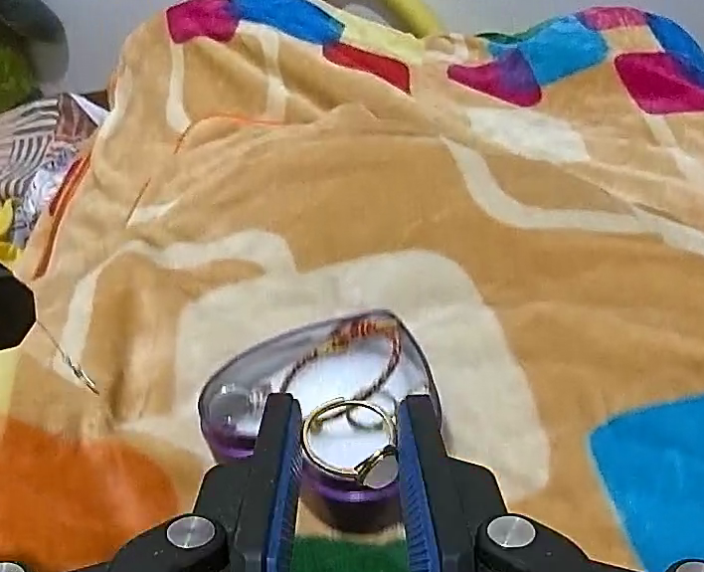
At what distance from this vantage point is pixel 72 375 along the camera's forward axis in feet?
0.975

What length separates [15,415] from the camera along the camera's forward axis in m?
0.255

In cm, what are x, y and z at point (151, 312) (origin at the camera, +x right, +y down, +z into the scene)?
(-11.4, 1.6, 33.8)

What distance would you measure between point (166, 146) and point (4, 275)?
0.518 m

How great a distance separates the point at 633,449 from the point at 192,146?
499mm

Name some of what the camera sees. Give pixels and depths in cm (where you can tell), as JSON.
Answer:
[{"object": "blanket", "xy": [558, 244], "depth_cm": 33.3}, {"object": "red-gold bangle", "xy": [359, 348]}, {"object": "gold ring", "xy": [344, 448]}, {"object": "heart-shaped purple box", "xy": [250, 403]}]

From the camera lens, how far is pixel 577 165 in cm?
54.9

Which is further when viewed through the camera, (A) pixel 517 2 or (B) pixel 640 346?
(A) pixel 517 2

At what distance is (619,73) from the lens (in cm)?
63.1

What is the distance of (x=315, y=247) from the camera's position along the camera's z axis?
35.7 centimetres

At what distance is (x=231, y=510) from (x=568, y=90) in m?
0.689

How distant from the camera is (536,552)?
0.242 ft

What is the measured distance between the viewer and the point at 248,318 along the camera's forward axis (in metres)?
0.335

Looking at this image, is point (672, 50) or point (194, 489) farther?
point (672, 50)

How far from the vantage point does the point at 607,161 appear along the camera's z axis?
553 millimetres

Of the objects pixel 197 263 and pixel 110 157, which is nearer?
pixel 197 263

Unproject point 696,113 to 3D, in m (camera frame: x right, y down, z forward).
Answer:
(0.374, -0.182, 0.571)

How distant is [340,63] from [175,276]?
368 mm
